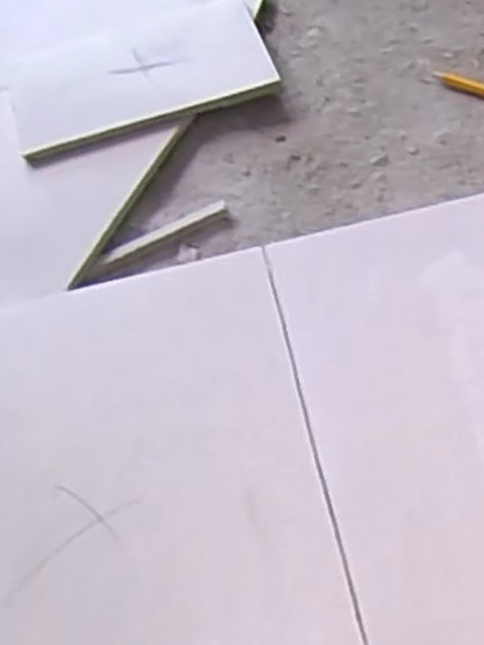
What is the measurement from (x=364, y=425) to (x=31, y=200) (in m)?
0.30

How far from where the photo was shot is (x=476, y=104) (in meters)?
0.66

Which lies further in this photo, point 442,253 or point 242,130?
point 242,130

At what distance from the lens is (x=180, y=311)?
559 mm

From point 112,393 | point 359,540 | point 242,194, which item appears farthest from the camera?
point 242,194

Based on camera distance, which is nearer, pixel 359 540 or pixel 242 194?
pixel 359 540

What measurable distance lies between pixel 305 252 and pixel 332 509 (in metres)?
0.17

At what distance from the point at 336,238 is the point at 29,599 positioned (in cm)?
27.8

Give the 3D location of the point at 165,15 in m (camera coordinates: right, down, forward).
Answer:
(-0.063, -0.253, 0.722)

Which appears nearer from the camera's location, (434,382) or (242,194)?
(434,382)

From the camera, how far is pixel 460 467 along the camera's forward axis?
49.1cm

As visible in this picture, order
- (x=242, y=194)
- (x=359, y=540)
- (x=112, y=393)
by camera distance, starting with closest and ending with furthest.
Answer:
(x=359, y=540) < (x=112, y=393) < (x=242, y=194)

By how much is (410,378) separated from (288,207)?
0.18 metres

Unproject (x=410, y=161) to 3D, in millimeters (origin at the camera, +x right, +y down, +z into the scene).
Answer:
(126, -121, 651)

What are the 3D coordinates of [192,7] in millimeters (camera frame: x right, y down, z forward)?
(-41, -261, 725)

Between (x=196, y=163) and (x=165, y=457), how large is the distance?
246mm

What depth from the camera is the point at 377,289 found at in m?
0.55

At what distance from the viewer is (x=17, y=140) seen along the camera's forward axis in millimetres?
670

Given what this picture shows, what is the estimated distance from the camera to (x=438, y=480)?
49.0cm

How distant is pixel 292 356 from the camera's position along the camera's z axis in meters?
0.53

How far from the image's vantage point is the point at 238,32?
0.70 m

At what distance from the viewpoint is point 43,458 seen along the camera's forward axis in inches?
20.74

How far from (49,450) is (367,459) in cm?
18.5
